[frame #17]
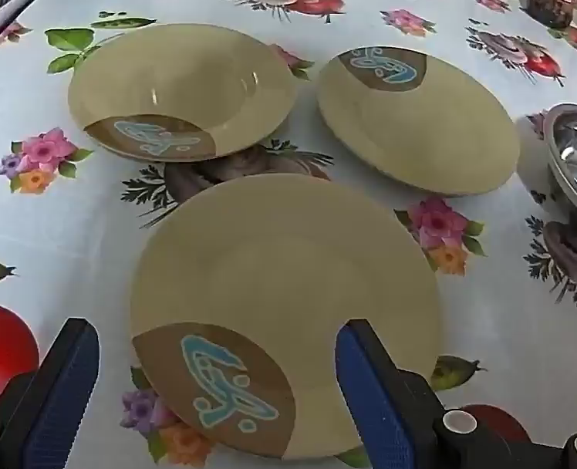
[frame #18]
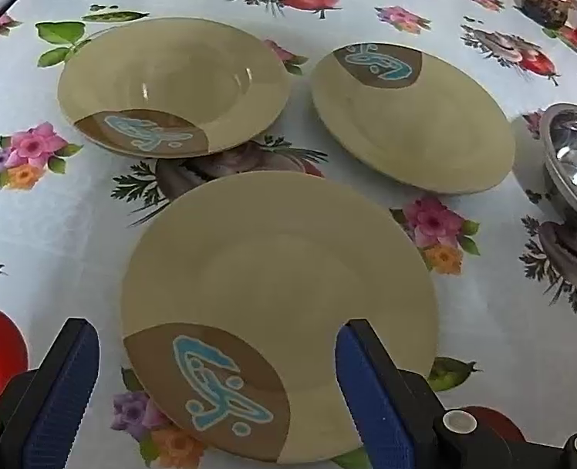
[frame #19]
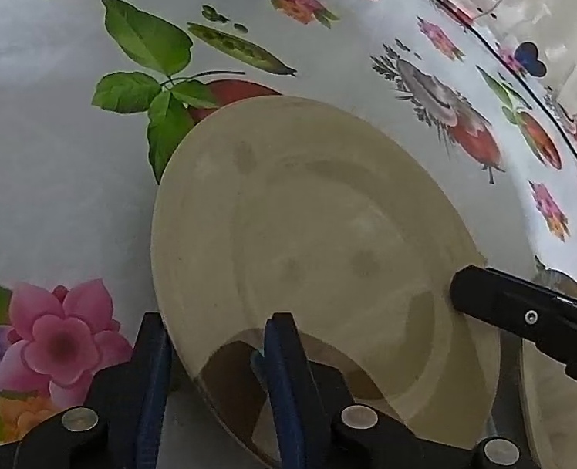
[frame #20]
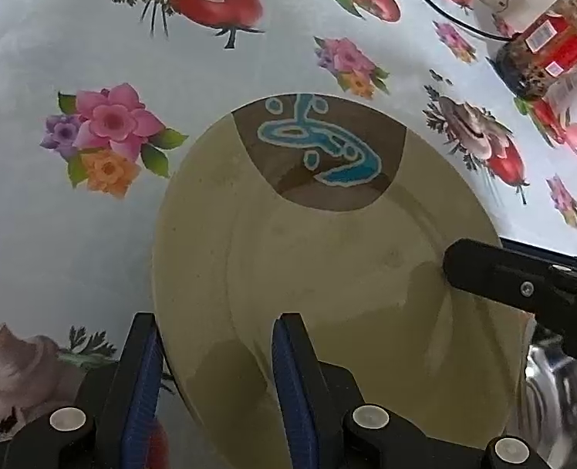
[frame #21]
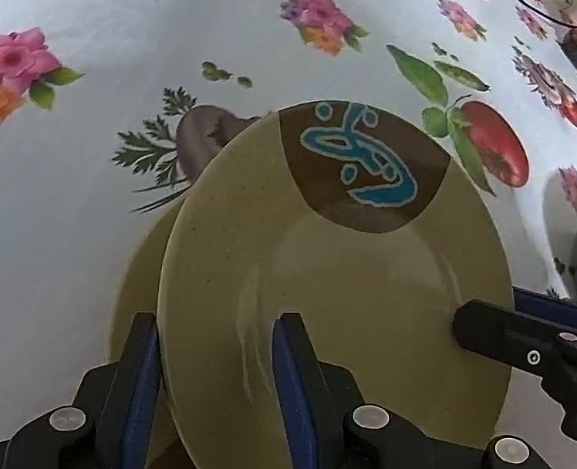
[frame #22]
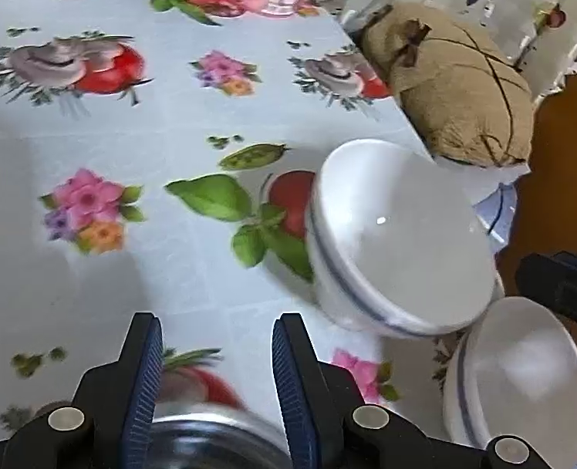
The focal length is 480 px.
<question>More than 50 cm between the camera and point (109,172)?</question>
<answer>No.</answer>
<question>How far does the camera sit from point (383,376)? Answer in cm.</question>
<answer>26.3 cm, roughly.</answer>
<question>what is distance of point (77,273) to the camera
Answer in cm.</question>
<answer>Approximately 22.1 cm.</answer>
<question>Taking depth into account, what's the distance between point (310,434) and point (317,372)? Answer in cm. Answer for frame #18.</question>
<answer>They're about 3.1 cm apart.</answer>
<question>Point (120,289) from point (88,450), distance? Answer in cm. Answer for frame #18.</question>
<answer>Close to 7.4 cm.</answer>
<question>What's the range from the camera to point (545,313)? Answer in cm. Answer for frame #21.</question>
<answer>It's about 17.8 cm away.</answer>
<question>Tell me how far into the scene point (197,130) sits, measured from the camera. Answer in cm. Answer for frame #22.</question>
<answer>Around 30.7 cm.</answer>
